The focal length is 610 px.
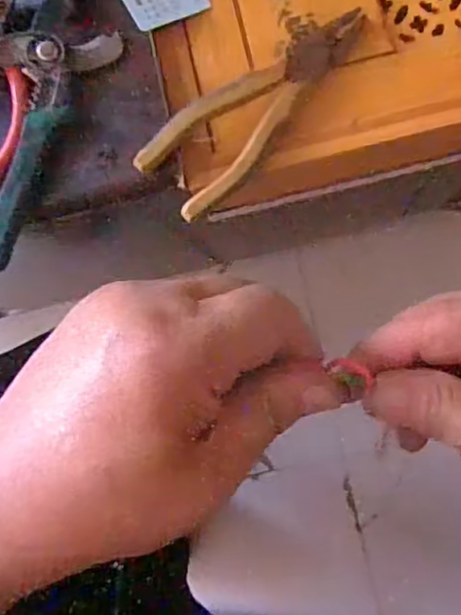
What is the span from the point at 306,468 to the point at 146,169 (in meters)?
0.497

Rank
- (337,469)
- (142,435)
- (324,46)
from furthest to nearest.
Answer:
(337,469)
(324,46)
(142,435)

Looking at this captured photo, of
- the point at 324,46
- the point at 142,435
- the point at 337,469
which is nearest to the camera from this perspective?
the point at 142,435

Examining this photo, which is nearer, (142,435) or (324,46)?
(142,435)

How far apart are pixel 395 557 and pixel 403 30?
1.942 feet

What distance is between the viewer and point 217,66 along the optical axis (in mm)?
389

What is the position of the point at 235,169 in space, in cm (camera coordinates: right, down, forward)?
(0.3, -8.5, 36.6)

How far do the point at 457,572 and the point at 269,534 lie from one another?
218mm

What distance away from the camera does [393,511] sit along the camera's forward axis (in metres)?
0.731

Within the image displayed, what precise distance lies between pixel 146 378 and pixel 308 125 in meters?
0.253

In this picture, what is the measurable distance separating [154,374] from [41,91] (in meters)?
0.259

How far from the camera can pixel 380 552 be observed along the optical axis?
0.730 metres

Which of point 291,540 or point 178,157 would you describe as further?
point 291,540

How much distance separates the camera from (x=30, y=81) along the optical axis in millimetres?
370

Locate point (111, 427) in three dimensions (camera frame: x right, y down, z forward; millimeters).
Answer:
(-34, 34, 183)

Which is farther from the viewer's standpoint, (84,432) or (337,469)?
(337,469)

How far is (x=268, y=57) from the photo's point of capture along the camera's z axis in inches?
15.16

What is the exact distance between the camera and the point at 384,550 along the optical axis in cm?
73.0

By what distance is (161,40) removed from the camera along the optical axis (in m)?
0.385

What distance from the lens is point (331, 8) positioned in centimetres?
37.9

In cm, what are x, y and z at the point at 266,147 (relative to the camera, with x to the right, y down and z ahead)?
(2.3, -10.2, 37.6)

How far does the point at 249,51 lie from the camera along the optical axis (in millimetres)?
387
